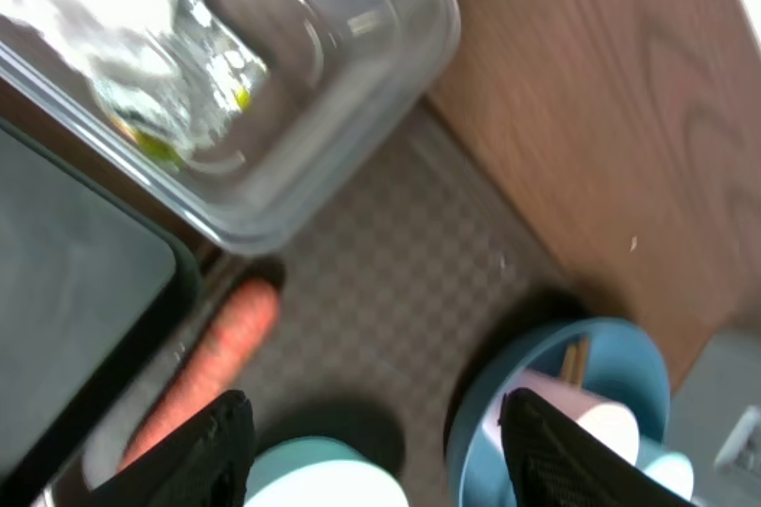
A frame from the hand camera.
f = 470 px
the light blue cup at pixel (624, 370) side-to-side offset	0.20 m right
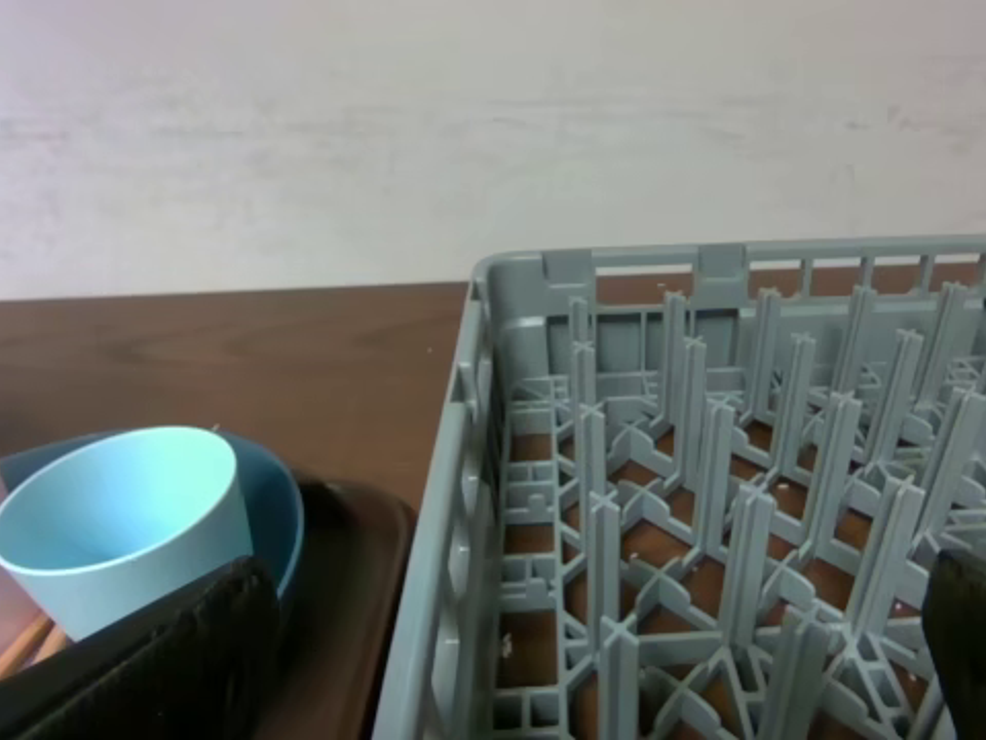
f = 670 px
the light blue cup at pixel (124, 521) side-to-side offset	0.19 m left
